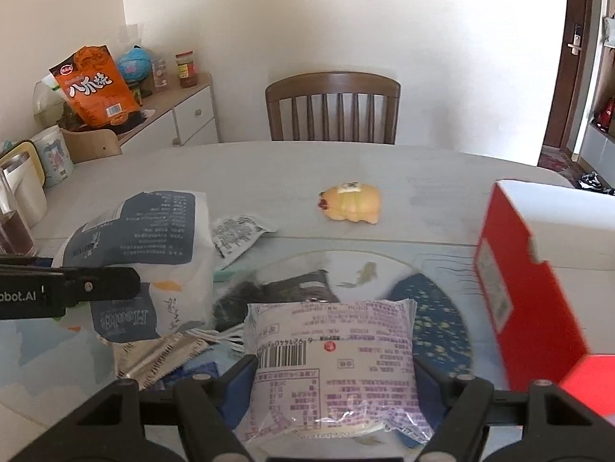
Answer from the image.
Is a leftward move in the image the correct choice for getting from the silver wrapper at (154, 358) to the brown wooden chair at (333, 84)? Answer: No
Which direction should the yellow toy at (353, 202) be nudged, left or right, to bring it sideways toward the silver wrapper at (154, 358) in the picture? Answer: Left
